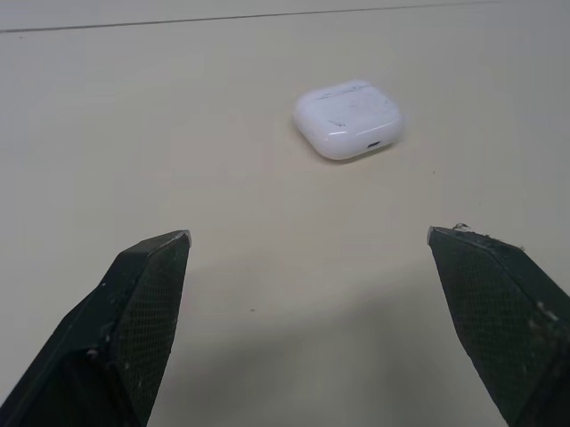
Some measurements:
<question>the spot at pixel x=356, y=165 vs the spot at pixel x=125, y=327, which is further away</question>
<answer>spot at pixel x=356, y=165</answer>
<question>The spot at pixel x=497, y=284 is how far from the camera (inches)? Round it.</question>
<answer>3</answer>
<question>Looking at this photo, what's the depth of the case at pixel x=348, y=118 (inches)? Round it.</question>
<answer>7</answer>
<question>The spot at pixel x=290, y=134 is it farther from camera than the spot at pixel x=561, y=402? Answer yes or no.</question>
<answer>Yes</answer>
